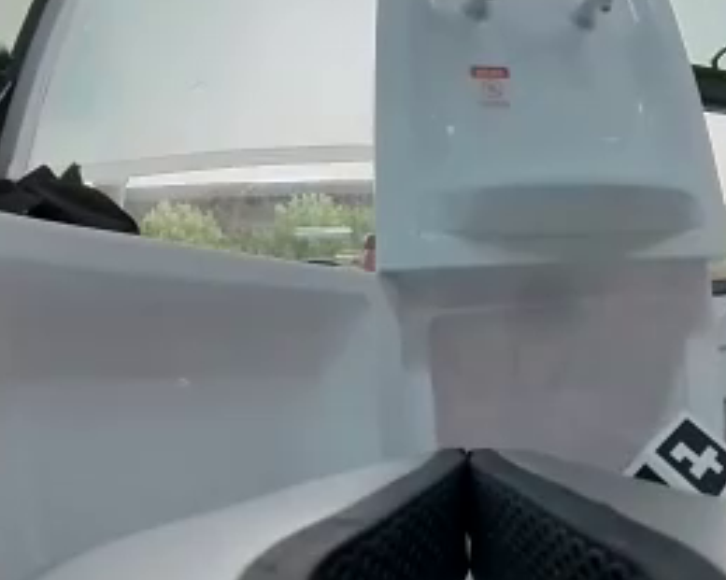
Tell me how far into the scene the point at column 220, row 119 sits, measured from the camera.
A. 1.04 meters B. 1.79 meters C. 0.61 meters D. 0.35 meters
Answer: A
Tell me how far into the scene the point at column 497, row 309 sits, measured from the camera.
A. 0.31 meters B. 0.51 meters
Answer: A
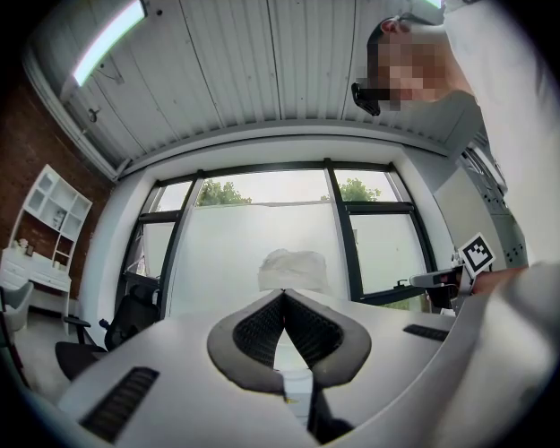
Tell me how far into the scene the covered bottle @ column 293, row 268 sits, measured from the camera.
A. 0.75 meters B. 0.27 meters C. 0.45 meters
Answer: C
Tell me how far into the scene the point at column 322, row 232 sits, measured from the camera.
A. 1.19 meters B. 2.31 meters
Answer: A
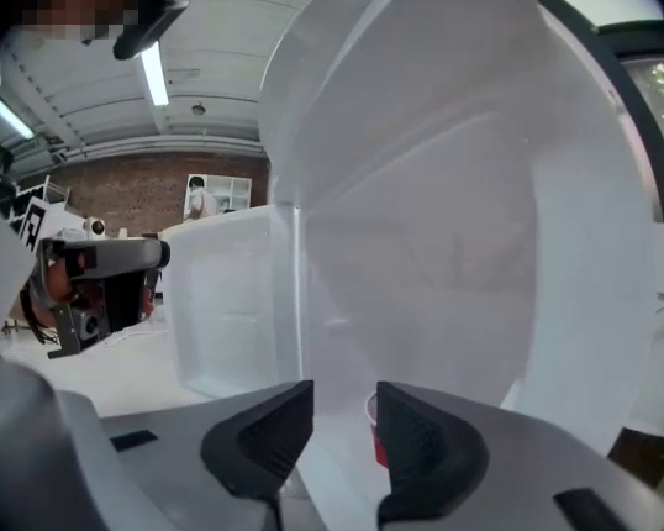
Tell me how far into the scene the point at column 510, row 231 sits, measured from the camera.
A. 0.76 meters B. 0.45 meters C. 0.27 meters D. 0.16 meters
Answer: D
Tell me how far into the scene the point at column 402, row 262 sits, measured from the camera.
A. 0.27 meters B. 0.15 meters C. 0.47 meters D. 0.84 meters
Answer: A
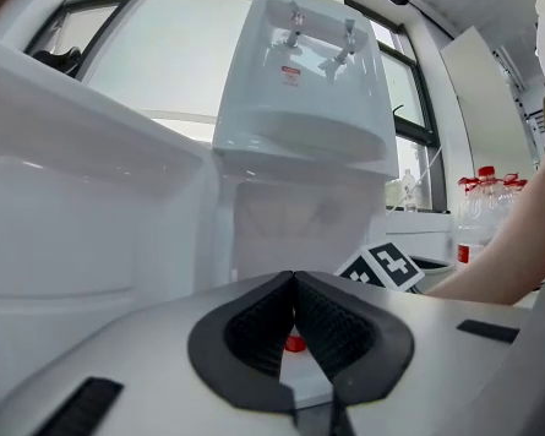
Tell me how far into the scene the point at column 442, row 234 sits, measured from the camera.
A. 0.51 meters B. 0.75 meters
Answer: B
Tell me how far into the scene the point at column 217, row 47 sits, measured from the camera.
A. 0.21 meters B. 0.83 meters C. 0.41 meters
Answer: B
